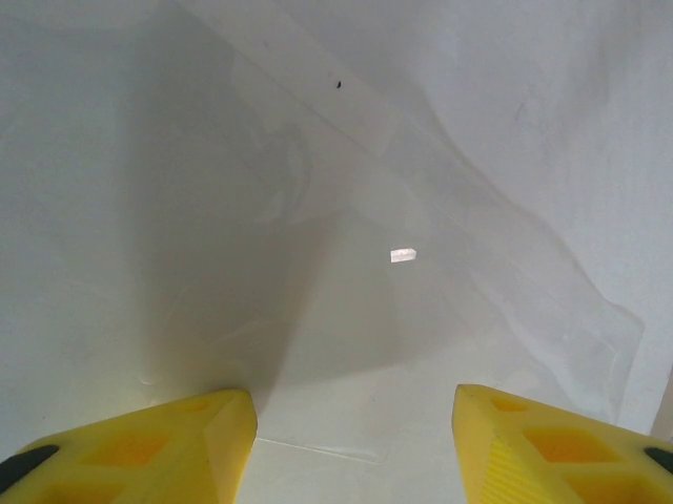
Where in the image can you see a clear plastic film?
(473,273)

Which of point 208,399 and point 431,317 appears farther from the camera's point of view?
point 431,317

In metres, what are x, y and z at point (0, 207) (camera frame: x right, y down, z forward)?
(-0.051, -0.007, 0.061)

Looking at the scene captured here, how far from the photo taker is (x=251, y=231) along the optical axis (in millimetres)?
77

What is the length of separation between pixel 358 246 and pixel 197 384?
43 millimetres

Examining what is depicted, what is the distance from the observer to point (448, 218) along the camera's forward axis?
0.093 metres

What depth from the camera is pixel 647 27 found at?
95mm

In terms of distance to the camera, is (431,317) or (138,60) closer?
(138,60)

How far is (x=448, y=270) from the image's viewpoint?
0.321 ft

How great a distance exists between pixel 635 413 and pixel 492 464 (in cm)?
12.8

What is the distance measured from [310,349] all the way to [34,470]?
0.165ft

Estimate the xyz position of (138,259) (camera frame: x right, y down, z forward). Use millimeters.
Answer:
(-35, 1, 71)

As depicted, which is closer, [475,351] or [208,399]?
[208,399]

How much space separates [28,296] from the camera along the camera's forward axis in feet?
0.218

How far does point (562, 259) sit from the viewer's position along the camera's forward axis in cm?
11.2

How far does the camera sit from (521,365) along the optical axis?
0.398 ft

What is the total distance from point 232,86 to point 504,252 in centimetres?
7.3

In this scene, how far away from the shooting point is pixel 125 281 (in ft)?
0.234
